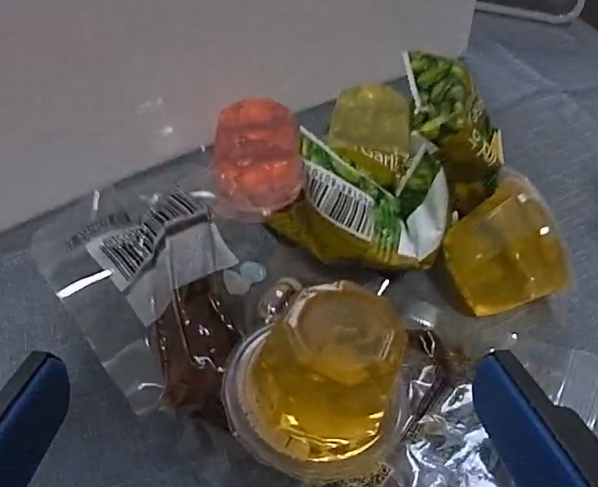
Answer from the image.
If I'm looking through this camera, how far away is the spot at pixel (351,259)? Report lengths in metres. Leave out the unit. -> 0.140
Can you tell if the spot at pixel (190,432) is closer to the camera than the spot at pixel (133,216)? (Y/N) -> Y
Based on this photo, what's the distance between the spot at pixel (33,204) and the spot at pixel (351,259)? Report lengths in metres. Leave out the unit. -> 0.124
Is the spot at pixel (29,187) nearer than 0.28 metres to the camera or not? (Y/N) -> Y
